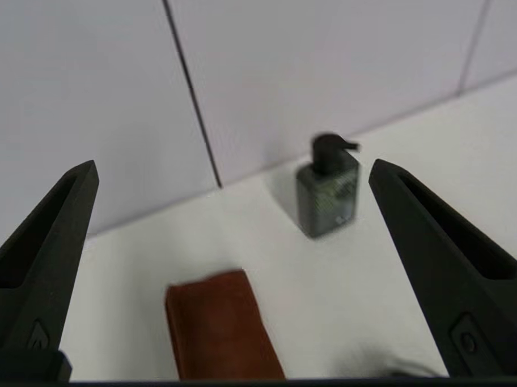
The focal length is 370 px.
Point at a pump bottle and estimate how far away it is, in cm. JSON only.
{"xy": [329, 188], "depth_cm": 39.4}
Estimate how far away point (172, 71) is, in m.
0.409
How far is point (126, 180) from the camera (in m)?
0.496
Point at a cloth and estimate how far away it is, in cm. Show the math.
Position in the image: (219, 325)
Opposite edges: (172, 347), (262, 323)
Size in the image = √((262 - 172)² + (347 - 323)²) = 93 px
Actual size ≈ 9.6 cm
Depth = focal length × actual size / size in the image = 370 × 9.6 / 93 = 38.2 cm
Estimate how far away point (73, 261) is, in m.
0.097
